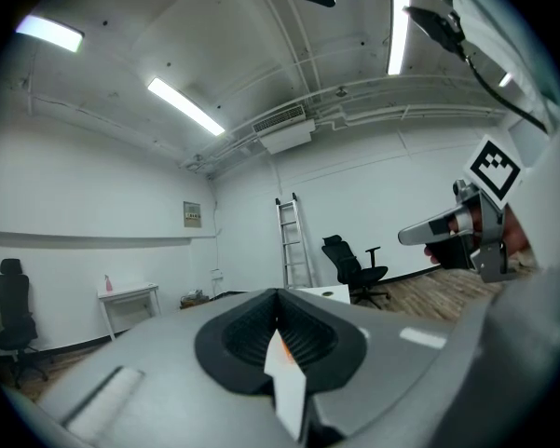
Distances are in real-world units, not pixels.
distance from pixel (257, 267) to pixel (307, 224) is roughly one hundred sixteen centimetres
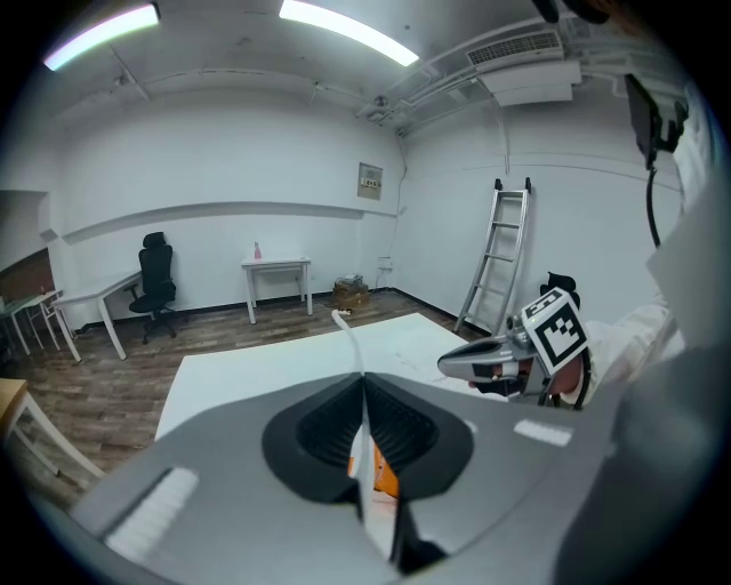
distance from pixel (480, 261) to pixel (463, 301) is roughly fifty-seven centimetres
